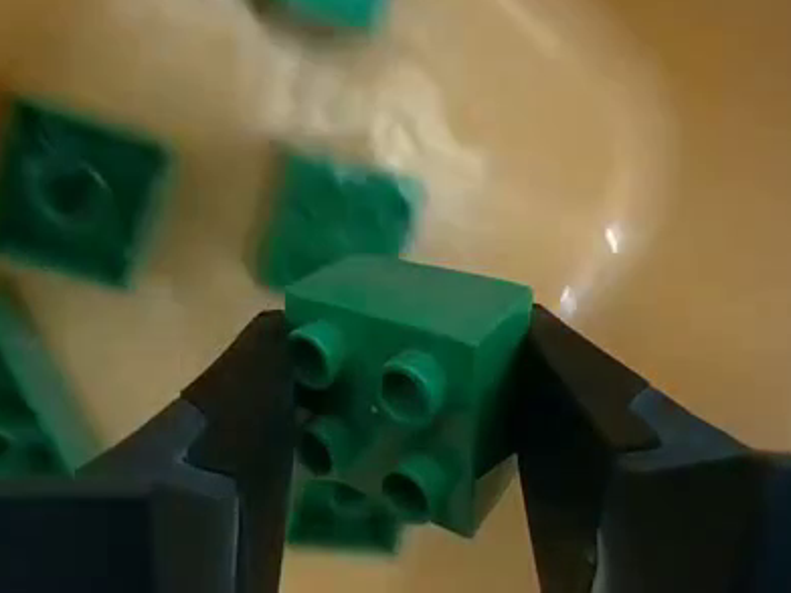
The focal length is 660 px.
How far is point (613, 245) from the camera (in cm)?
17.8
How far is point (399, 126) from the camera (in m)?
0.166
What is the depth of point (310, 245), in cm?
16.0
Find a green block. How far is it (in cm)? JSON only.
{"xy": [407, 336], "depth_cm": 8.5}
